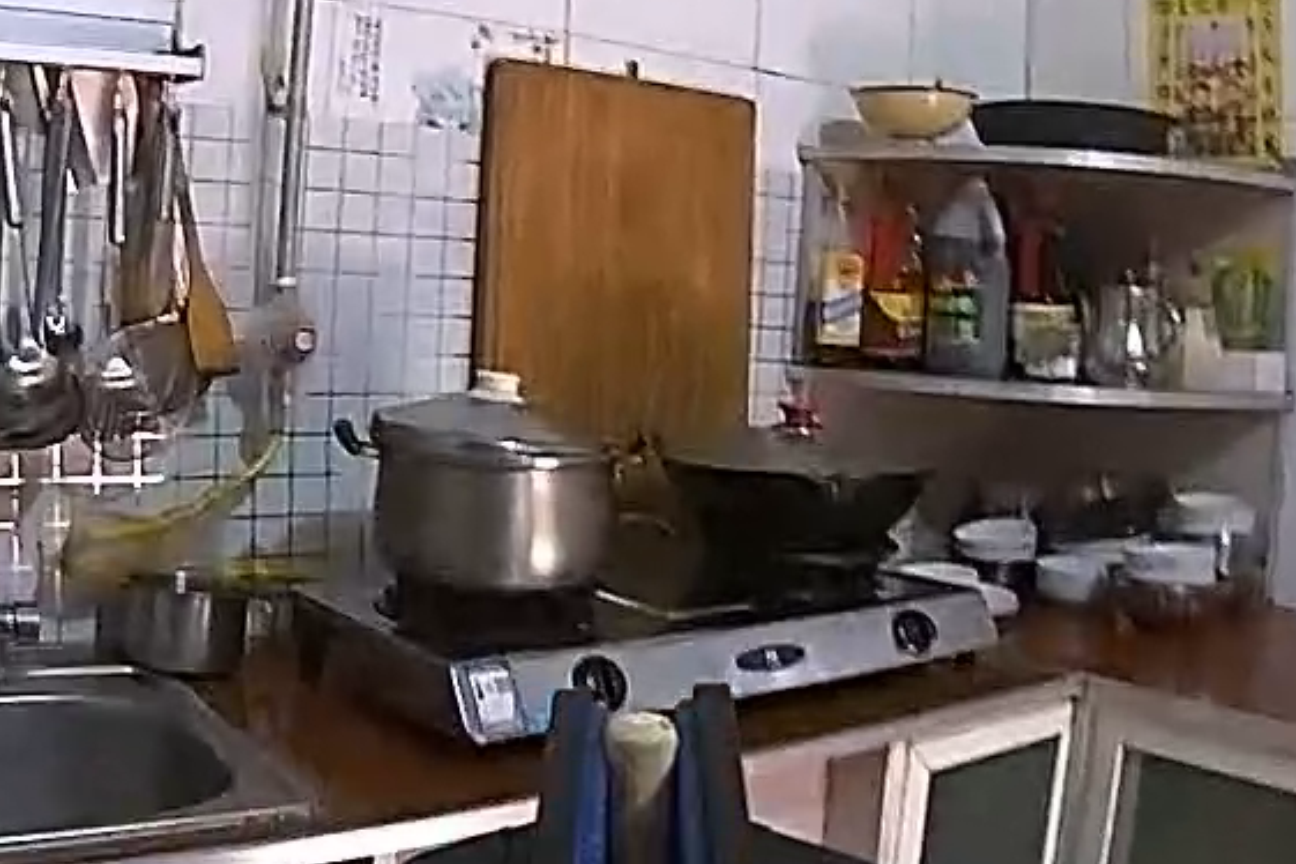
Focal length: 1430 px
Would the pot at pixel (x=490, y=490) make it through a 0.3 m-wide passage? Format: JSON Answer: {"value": true}
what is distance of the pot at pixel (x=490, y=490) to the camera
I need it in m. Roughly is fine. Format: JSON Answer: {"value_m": 1.3}
